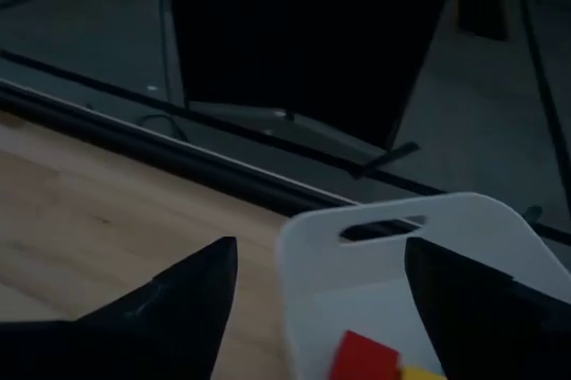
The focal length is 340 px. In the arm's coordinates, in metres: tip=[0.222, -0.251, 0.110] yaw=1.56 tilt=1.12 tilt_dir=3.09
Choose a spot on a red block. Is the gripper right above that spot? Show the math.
Red block: pixel (361, 357)
Where the gripper would land: (296, 361)
Gap right in the image ~ 0.031 m
Gap up in the image ~ -0.005 m
Image right, in the arm's axes = (cos(yaw), sin(yaw)) = (cos(1.56), sin(1.56)) = (0.011, 1.000)
Image up, in the arm's axes = (-sin(yaw), cos(yaw)) = (-1.000, 0.011)
Move = gap right * image right + gap up * image up = 0.031 * (0.011, 1.000) + (-0.005) * (-1.000, 0.011) = (0.005, 0.031) m
Goal = tip + move = (0.222, -0.251) + (0.005, 0.031) = (0.227, -0.220) m
Distance to move = sqrt(0.005**2 + 0.031**2) = 0.031 m
Lined up (within 0.02 m)? 0.031 >= 0.02, so no
